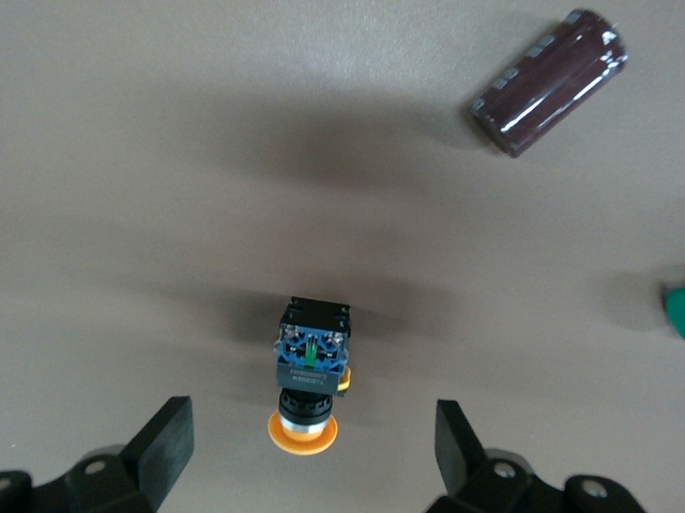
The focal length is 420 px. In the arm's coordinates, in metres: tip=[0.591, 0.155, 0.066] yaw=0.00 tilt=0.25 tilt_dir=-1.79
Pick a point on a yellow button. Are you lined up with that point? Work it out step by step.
Yellow button: pixel (307, 386)
Where the gripper would land: (327, 347)
Gap right in the image ≈ -0.010 m
Gap up in the image ≈ -0.022 m
Image right, in the arm's axes = (cos(yaw), sin(yaw)) = (cos(0.00), sin(0.00)) = (1.000, 0.000)
Image up, in the arm's axes = (-sin(yaw), cos(yaw)) = (0.000, 1.000)
Move = gap right × image right + gap up × image up = -0.010 × (1.000, 0.000) + (-0.022) × (0.000, 1.000) = (-0.010, -0.022) m
Goal = tip + move = (0.591, 0.155) + (-0.010, -0.022) = (0.581, 0.133) m
Distance to move = √((-0.010)² + (-0.022)²) = 0.024 m
Lined up (within 0.02 m)? 0.024 ≥ 0.02, so no
